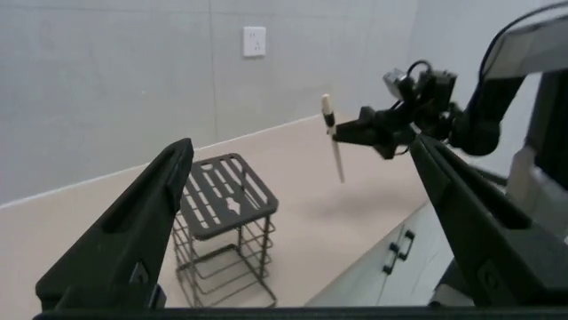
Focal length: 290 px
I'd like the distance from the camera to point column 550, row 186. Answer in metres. 0.442 metres from the camera.
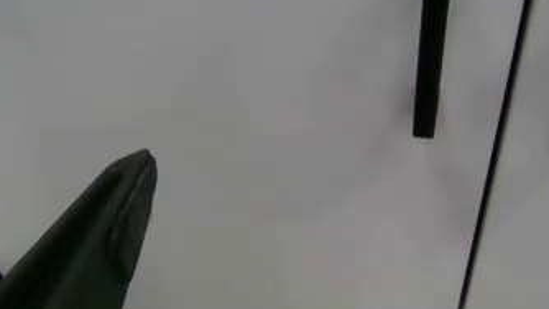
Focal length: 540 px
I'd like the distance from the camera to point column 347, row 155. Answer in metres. 0.313 metres from the camera.
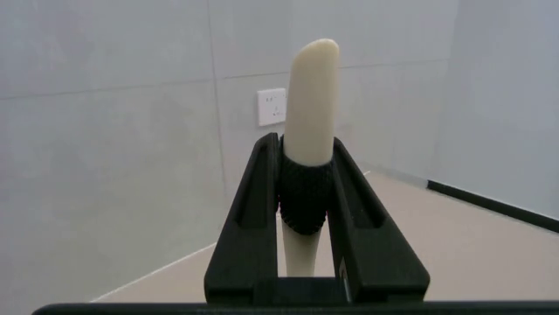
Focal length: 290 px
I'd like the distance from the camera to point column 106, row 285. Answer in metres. 0.512 metres from the camera.
